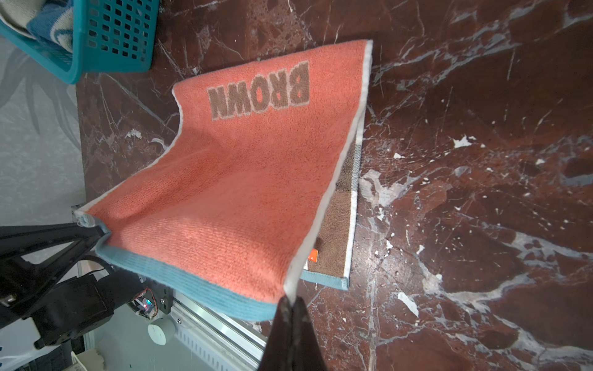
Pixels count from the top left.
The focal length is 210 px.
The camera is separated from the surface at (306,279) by 10.7 in.
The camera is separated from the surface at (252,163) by 9.1 in.
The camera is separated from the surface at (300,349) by 2.6 in.
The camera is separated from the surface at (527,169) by 6.5 in.
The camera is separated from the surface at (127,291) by 16.0 in.
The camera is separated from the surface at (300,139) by 8.6 in.
